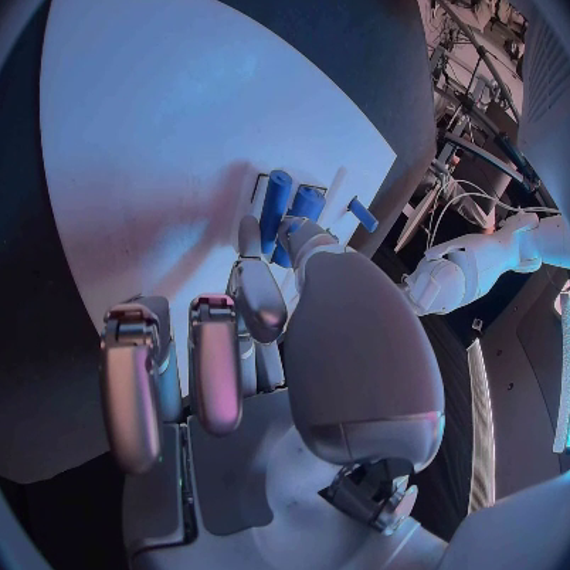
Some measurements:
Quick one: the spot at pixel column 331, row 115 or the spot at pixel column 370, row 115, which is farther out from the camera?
the spot at pixel column 370, row 115
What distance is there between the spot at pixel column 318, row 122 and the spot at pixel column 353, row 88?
1.9 in
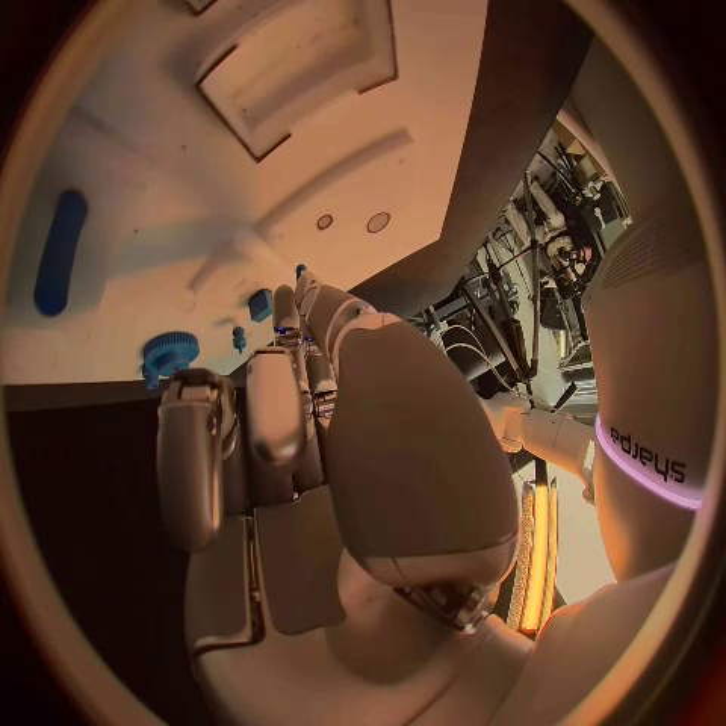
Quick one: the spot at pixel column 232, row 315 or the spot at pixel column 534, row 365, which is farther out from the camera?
the spot at pixel column 534, row 365
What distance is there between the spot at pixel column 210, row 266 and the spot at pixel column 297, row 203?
2.9 in
